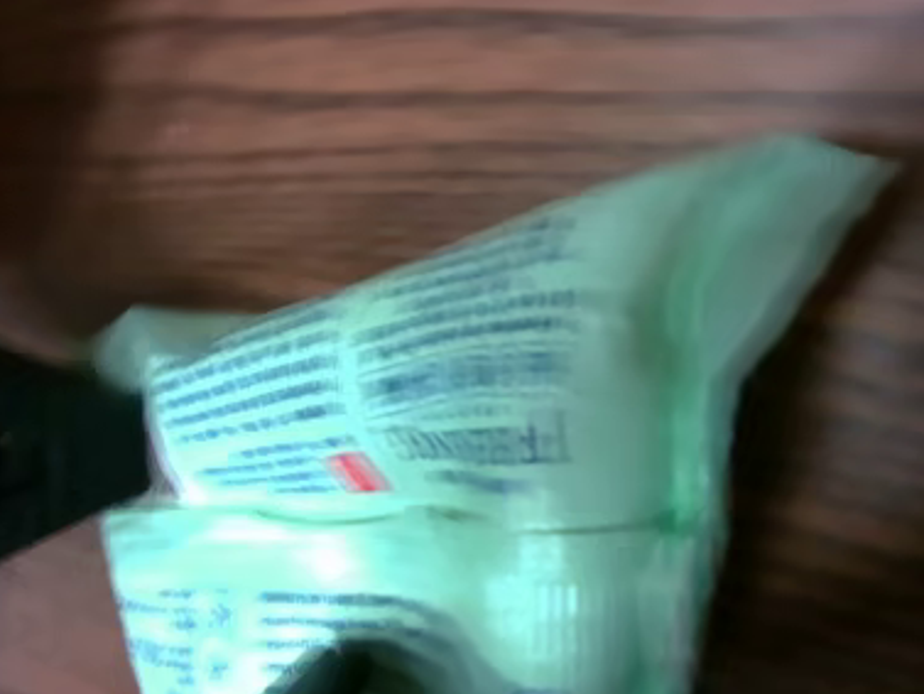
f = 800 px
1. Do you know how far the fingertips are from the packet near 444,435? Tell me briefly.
About 3.4 cm straight-line.
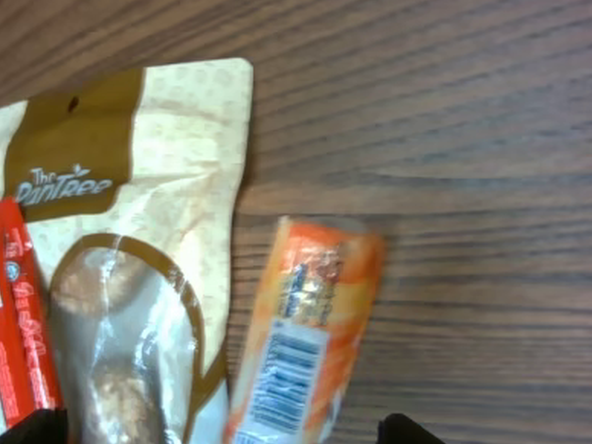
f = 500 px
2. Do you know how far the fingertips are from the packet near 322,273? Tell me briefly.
About 5.1 cm straight-line.
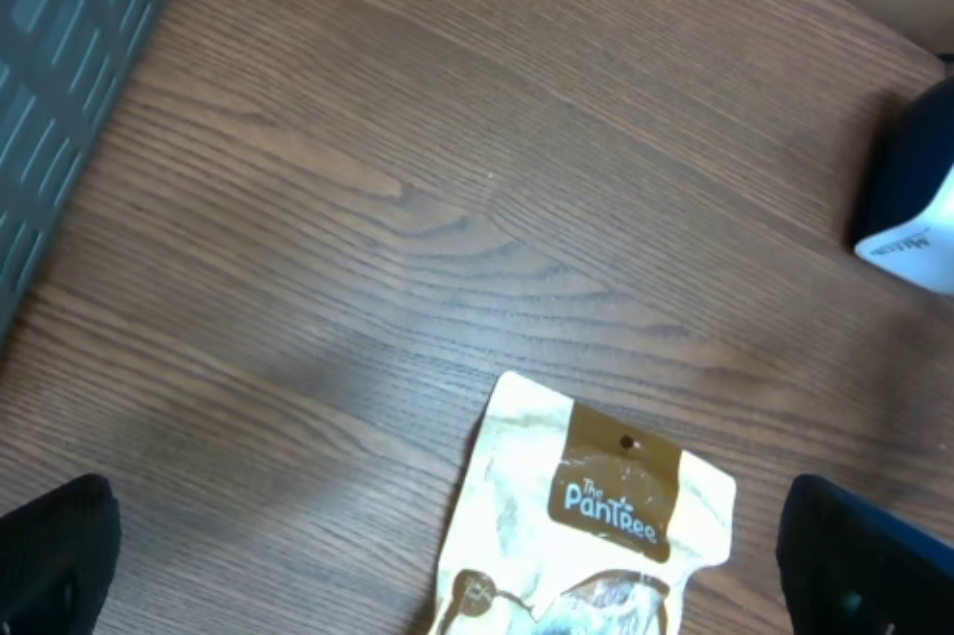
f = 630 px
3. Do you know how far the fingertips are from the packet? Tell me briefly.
About 24.7 cm straight-line.
